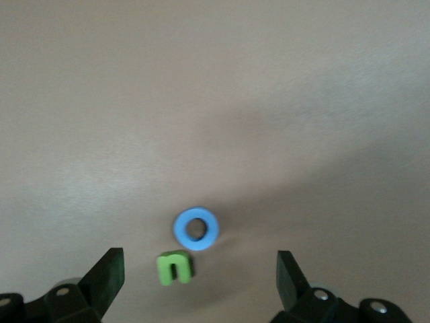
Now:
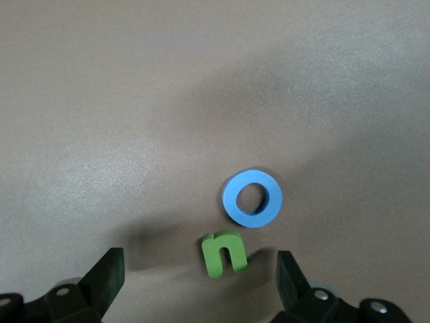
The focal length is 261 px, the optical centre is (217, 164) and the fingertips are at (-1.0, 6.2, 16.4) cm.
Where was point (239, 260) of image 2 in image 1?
[185, 273]
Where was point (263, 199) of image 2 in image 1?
[205, 230]
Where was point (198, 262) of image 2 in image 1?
[153, 274]
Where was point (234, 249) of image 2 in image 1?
[181, 265]
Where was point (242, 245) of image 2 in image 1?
[187, 262]
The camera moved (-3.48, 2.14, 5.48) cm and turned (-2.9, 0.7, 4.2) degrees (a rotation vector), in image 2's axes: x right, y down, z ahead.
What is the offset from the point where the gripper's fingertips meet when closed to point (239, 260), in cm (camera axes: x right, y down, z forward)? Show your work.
Same point in image 1: (185, 273)
Lens distortion: small
With the camera's turn undone = (185, 273) rotated by (2.9, -0.7, -4.2) degrees = (190, 260)
Shift in x = 190 − 239 = -49 px
Pixels from centre = 190 − 217 = -27 px
Depth = (focal length × move right − pixels from centre × move ahead) / shift = (261 × (-3.48) − (-27) × 5.48) / (-49) = (-908.28 − (-147.96)) / (-49) = -760.32 / (-49) = 15.5 cm
Right of the camera = (x − centre x) × depth / focal length = (239 − 217) × 15.5 / 261 = 1.3 cm
Down from the camera = (y − centre y) × depth / focal length = (260 − 164) × 15.5 / 261 = 5.7 cm
From the fingertips = (right, down, depth) − fingertips = (1.3, 5.7, 15.5) − (-1.0, 6.2, 16.4) = (2.3, -0.5, -0.9) cm
Between the fingers? maybe
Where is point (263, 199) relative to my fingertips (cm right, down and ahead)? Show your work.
Same point in image 1: (205, 230)
Lens distortion: small
With the camera's turn undone = (205, 230) rotated by (2.9, -0.7, -4.2) degrees = (206, 217)
Shift in x = 206 − 263 = -57 px
Pixels from centre = 206 − 217 = -11 px
Depth = (focal length × move right − pixels from centre × move ahead) / shift = (261 × (-3.48) − (-11) × 5.48) / (-57) = (-908.28 − (-60.28)) / (-57) = -848 / (-57) = 14.9 cm
Right of the camera = (x − centre x) × depth / focal length = (263 − 217) × 14.9 / 261 = 2.6 cm
Down from the camera = (y − centre y) × depth / focal length = (199 − 164) × 14.9 / 261 = 2.0 cm
From the fingertips = (right, down, depth) − fingertips = (2.6, 2.0, 14.9) − (-1.0, 6.2, 16.4) = (3.6, -4.2, -1.5) cm
Between the fingers? no
